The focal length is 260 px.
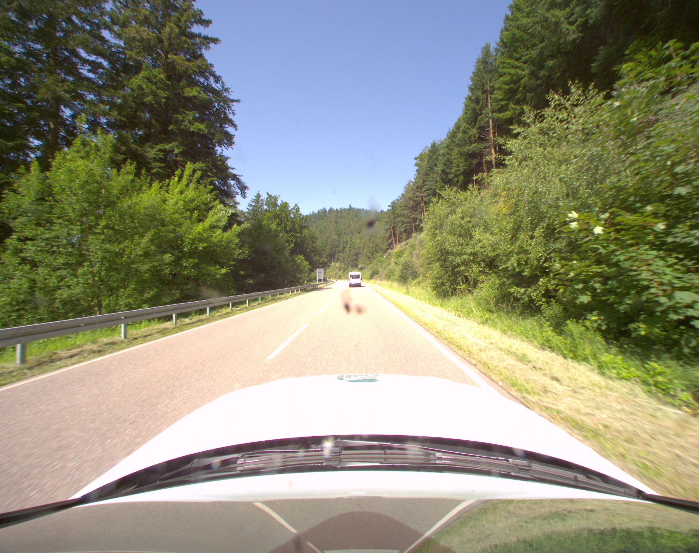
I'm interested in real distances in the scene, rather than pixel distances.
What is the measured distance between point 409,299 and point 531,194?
11.4 meters

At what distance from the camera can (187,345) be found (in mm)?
6173

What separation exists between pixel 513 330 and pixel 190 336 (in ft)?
28.8

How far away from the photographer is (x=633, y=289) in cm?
479

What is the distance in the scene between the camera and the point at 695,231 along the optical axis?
4605 millimetres

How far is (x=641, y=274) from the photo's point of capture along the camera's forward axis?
4.35 m

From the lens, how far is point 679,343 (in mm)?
4318

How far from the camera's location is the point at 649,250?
5143mm

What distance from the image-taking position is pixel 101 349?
5.82 metres

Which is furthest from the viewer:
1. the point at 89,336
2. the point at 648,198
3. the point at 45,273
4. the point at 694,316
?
the point at 45,273

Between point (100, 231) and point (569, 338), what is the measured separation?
14.2m

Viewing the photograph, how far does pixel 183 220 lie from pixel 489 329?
16.2m

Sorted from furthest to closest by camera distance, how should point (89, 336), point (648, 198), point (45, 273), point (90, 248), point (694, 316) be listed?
1. point (90, 248)
2. point (45, 273)
3. point (89, 336)
4. point (648, 198)
5. point (694, 316)

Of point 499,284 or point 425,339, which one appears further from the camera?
point 499,284

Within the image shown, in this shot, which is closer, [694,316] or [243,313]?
[694,316]

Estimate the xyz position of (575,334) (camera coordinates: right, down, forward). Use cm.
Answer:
(436, 115, 517)

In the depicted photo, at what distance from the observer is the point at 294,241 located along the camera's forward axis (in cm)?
6926

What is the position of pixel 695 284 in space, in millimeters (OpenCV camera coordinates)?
(5113, 135, 3919)

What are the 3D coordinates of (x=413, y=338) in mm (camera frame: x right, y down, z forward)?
(1448, 1552, 6461)

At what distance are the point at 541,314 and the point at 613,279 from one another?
280 centimetres

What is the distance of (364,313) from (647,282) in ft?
27.5

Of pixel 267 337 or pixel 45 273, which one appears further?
pixel 45 273

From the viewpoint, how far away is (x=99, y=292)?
31.4 ft
